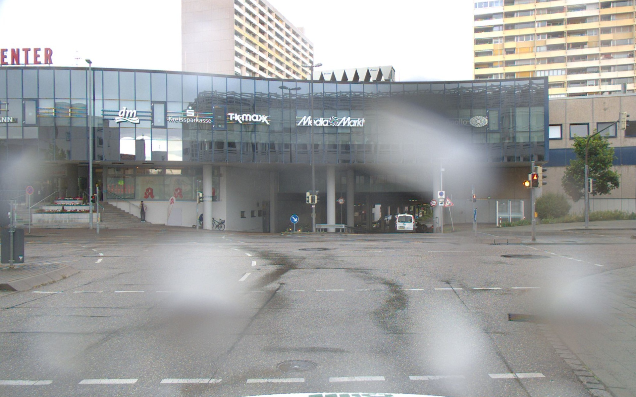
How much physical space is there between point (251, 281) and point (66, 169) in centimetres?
4227

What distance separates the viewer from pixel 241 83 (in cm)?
4499

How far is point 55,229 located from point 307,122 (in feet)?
70.8

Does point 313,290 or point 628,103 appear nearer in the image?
point 313,290

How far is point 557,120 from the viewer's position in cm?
5248

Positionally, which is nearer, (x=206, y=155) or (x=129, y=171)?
(x=206, y=155)

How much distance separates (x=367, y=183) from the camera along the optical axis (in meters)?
57.9

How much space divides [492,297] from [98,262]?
1157cm

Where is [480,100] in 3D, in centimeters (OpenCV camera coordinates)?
(1388, -802, 4716)

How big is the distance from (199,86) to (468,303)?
39.3 metres

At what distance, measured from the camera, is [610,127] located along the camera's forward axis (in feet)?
22.0

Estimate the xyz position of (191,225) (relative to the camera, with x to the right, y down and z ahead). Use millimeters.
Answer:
(-11917, 2637, 48516)

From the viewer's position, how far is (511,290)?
30.1ft

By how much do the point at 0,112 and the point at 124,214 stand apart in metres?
12.0

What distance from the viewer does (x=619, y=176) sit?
5089 centimetres

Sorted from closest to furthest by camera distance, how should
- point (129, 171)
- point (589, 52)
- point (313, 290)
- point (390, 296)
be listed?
point (589, 52)
point (390, 296)
point (313, 290)
point (129, 171)

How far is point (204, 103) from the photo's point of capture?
43.9 m

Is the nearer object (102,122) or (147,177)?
(102,122)

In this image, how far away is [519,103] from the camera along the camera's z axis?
46.6 m

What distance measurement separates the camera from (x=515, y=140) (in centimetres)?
4670

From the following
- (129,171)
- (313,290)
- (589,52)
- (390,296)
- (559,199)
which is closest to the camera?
(589,52)

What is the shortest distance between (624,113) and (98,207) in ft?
155

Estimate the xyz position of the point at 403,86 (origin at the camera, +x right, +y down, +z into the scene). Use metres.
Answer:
(7.14, -9.28, 47.64)
